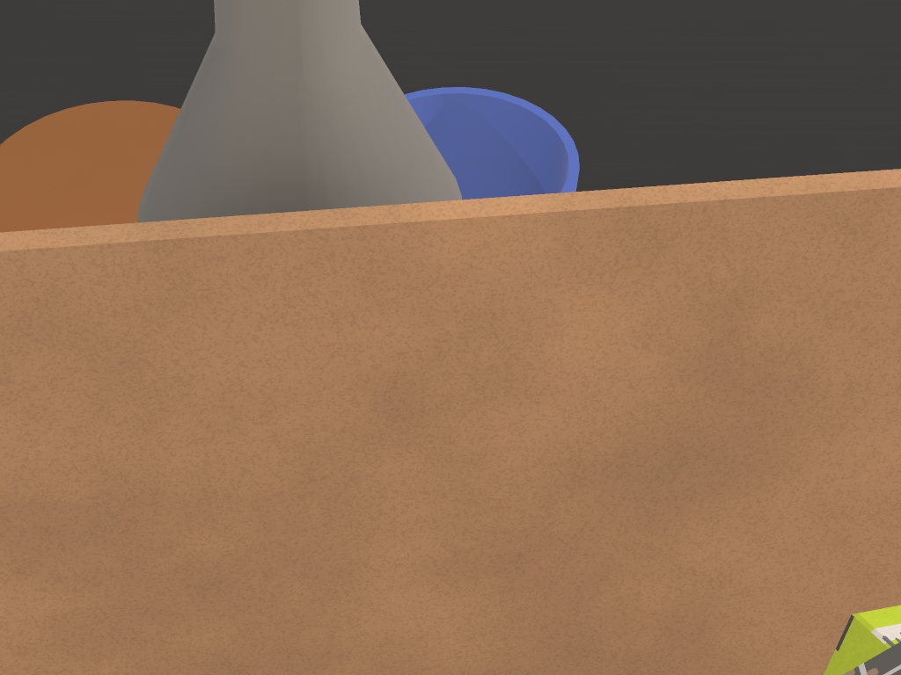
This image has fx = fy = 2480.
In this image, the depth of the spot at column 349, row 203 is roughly 545 millimetres.
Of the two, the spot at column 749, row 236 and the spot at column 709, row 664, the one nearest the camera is the spot at column 749, row 236.
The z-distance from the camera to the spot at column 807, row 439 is 582 millimetres.
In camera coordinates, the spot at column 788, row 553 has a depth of 610 millimetres.
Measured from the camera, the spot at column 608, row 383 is 563 millimetres away.
